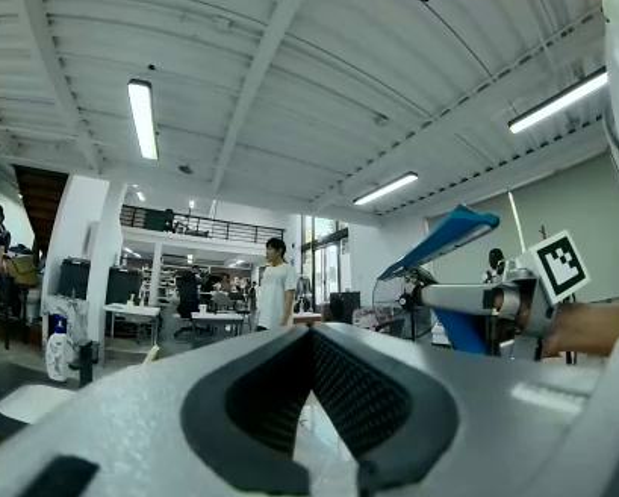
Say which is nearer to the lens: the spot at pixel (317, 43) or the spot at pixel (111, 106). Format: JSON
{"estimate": "spot at pixel (317, 43)"}

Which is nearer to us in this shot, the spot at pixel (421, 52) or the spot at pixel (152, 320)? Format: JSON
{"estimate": "spot at pixel (421, 52)"}

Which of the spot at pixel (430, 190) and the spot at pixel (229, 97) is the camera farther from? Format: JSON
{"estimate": "spot at pixel (430, 190)"}

